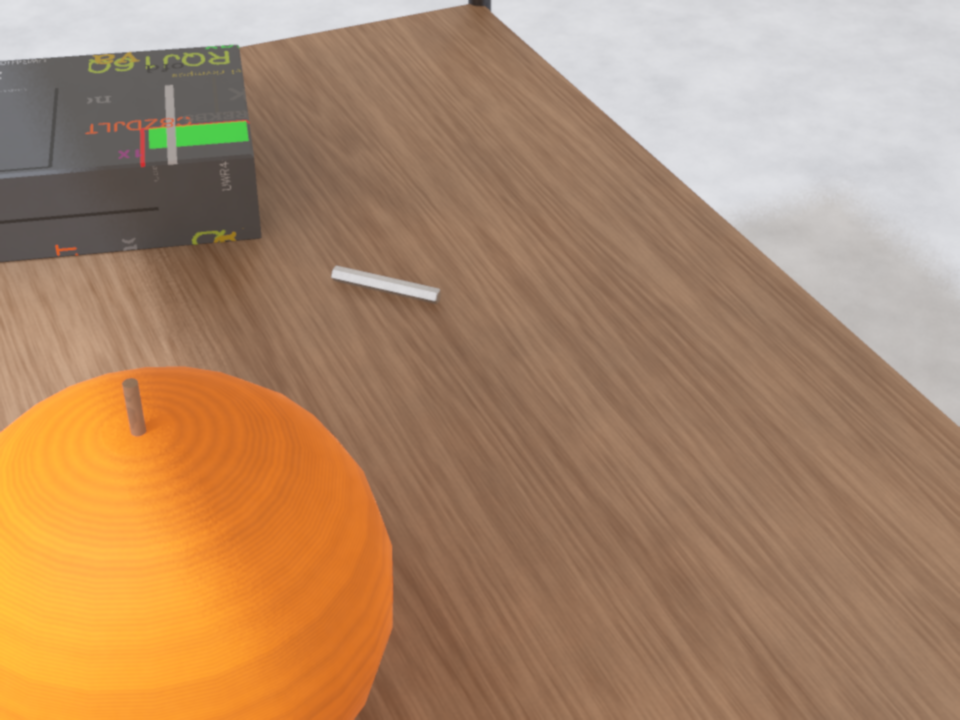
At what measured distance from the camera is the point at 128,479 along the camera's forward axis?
228 millimetres

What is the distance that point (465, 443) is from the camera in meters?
0.35

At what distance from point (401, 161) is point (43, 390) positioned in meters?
0.14

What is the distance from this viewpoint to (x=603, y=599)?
309mm

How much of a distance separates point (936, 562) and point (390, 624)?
0.13 m

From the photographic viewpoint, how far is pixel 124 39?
1.16m

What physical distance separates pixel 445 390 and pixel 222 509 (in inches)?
5.57

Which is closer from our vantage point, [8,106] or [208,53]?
[8,106]

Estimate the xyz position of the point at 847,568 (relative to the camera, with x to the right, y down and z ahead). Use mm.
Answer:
(81, 46, 317)

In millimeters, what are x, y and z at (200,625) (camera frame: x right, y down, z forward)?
(-43, 41, 220)

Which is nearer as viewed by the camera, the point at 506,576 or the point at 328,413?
the point at 506,576

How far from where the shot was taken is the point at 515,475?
0.34 metres

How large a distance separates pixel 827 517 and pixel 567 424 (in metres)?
0.07

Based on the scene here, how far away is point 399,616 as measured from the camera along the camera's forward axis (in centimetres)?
30.4

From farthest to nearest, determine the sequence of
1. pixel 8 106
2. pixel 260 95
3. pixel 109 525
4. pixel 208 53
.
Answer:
pixel 260 95 > pixel 208 53 > pixel 8 106 > pixel 109 525

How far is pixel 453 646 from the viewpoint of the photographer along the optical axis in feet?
0.98

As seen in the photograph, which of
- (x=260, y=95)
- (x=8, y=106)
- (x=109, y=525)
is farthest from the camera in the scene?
(x=260, y=95)

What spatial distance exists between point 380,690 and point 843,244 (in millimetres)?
712

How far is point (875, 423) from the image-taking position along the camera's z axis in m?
0.36

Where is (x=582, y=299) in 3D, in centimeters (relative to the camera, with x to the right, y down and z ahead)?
(2.8, -1.7, 39.6)

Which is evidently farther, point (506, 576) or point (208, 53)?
point (208, 53)

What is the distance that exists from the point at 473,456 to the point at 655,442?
45 mm

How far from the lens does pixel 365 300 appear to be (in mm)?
394
